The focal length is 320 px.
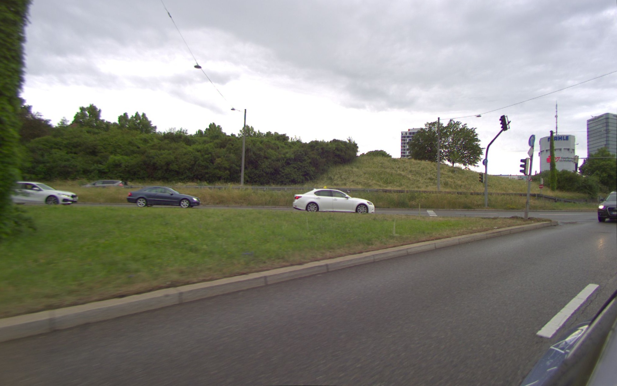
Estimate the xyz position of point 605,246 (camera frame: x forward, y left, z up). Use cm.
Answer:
(883, -833, -152)

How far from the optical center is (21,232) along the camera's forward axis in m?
7.86

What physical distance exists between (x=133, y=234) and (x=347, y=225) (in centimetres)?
579

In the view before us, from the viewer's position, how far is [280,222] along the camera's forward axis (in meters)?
10.5

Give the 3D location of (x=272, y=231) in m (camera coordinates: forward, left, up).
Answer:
(8.70, 0.87, -1.12)

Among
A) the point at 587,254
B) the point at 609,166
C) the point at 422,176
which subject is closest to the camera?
the point at 587,254

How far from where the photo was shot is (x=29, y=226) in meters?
7.81

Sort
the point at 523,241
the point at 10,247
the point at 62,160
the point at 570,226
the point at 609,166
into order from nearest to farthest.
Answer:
the point at 10,247 < the point at 523,241 < the point at 570,226 < the point at 62,160 < the point at 609,166

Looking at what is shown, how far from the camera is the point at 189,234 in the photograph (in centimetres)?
786

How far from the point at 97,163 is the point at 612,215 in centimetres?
5108

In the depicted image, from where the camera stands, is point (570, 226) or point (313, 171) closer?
point (570, 226)

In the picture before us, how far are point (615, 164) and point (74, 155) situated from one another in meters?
99.2

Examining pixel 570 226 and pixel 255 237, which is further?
pixel 570 226

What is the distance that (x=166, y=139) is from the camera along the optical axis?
176ft

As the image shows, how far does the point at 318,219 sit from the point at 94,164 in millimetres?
42052

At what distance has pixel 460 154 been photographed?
56958 mm

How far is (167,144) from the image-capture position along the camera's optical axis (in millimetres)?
51550

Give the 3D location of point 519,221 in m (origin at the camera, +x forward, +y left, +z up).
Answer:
(13.85, -9.33, -1.34)

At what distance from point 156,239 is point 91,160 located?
44.1 m

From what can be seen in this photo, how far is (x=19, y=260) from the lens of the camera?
5.58m

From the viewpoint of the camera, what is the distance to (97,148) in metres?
44.4

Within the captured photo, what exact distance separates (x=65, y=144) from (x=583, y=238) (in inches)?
2146

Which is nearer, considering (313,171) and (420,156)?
(313,171)
